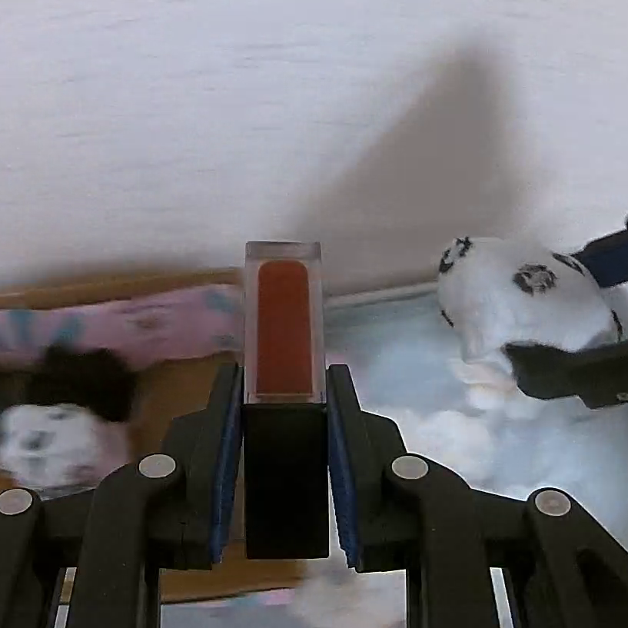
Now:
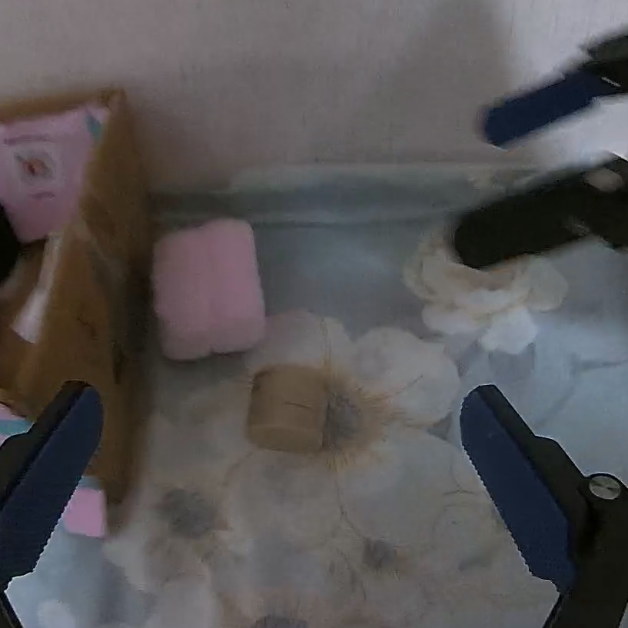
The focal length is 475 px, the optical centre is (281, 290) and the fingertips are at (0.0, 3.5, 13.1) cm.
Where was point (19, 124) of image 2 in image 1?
[134, 299]
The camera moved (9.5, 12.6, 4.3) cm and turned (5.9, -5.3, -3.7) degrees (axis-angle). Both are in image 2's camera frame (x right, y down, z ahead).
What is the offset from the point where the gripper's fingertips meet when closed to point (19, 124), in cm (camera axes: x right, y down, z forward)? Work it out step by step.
Same point in image 1: (134, 299)
Lens distortion: too large to triangulate
Depth by eye ≈ 24.5 cm
Right of the camera ≈ -16.0 cm
Down from the camera ≈ -10.1 cm
From the fingertips = (right, down, depth) - fingertips = (-16.0, -10.1, 24.5) - (0.0, 3.5, 13.1) = (-16.0, -13.6, 11.4) cm
Between the fingers? no
